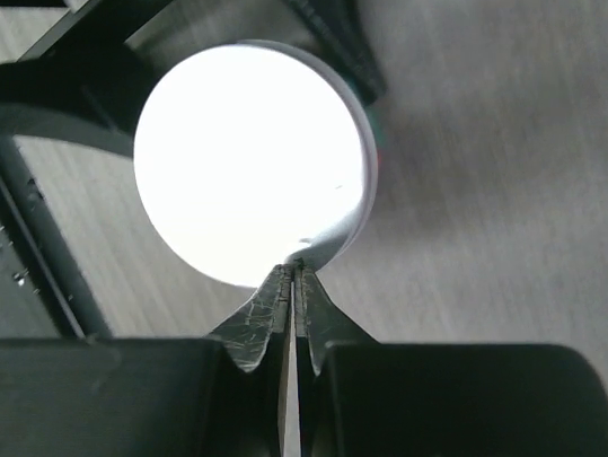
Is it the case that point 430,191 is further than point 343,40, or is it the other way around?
point 430,191

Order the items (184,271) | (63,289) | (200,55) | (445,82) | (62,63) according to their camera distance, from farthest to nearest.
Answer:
1. (63,289)
2. (184,271)
3. (445,82)
4. (62,63)
5. (200,55)

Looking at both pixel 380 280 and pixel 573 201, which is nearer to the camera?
pixel 573 201

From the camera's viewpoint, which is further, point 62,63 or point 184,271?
point 184,271

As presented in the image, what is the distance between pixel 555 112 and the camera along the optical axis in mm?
177

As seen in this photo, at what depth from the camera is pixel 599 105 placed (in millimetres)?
173

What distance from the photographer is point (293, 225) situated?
14.5 cm

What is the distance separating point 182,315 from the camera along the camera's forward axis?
0.853ft

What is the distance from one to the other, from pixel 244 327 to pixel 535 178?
0.501 feet

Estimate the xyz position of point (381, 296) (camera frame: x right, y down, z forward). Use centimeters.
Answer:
(3.9, 3.4, 22.4)

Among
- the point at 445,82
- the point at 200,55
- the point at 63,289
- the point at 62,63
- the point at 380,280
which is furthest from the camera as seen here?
the point at 63,289

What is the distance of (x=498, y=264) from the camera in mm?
203

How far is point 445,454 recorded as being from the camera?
3.0 centimetres

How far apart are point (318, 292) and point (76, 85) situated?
121 mm

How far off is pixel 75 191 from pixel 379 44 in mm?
184

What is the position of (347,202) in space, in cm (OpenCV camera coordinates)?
(1.4, -0.8, 13.8)

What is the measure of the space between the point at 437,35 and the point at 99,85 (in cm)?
13.6

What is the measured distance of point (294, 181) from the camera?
0.140 m

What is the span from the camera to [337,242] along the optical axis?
143mm

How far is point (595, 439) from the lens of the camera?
31mm

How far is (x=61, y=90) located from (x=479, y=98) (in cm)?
16.1

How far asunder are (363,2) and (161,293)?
187 mm

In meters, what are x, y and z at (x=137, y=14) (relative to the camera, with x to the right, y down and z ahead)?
(-0.068, -0.087, 0.177)
